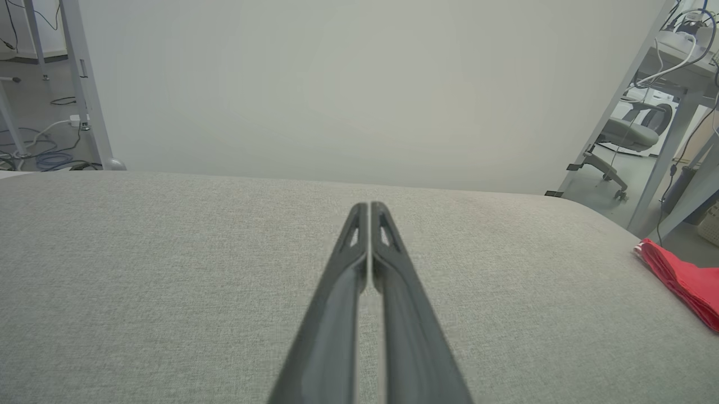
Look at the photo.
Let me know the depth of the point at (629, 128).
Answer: 159cm
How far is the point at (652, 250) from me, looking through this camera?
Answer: 40cm
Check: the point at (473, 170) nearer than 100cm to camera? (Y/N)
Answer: Y
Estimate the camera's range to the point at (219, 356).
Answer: 19cm
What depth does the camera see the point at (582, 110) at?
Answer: 68cm
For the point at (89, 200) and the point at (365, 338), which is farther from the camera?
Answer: the point at (89, 200)
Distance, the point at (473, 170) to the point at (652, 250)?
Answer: 40cm
